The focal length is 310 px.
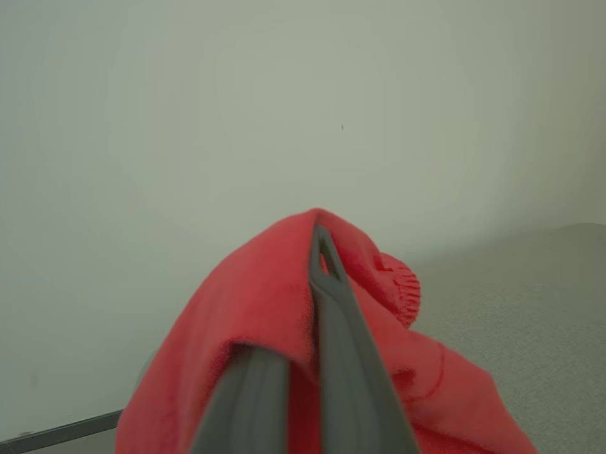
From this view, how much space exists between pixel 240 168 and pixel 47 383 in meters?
0.46

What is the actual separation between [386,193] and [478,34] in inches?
10.55

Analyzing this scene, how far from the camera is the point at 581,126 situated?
571 mm

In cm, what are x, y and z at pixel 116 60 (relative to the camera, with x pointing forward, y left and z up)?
(35.6, 22.3, 19.9)

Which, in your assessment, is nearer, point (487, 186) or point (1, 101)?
point (1, 101)

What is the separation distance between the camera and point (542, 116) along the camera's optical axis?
1.786 feet

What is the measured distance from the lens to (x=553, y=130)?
0.56 m

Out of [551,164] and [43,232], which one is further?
[551,164]

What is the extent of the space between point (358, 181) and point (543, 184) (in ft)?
1.27

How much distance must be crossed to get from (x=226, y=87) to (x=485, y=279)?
1.557ft

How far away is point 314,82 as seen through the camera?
434mm

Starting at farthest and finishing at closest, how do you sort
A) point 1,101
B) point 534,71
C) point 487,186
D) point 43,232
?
point 487,186 → point 534,71 → point 43,232 → point 1,101

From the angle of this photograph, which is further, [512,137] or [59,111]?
[512,137]

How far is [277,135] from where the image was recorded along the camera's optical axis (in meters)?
0.46

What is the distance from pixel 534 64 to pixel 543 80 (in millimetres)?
37

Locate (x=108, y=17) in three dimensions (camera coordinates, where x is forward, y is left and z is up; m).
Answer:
(0.329, 0.217, 0.235)

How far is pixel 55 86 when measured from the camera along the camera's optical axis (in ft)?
1.15

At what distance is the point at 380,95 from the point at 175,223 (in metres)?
0.36

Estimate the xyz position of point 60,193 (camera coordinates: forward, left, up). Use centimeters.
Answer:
(38.5, 31.4, 4.4)

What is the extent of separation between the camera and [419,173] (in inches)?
21.60

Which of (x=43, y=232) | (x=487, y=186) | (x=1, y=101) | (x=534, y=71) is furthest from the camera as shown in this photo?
(x=487, y=186)

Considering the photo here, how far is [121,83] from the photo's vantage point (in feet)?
1.21

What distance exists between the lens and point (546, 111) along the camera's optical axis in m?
0.54
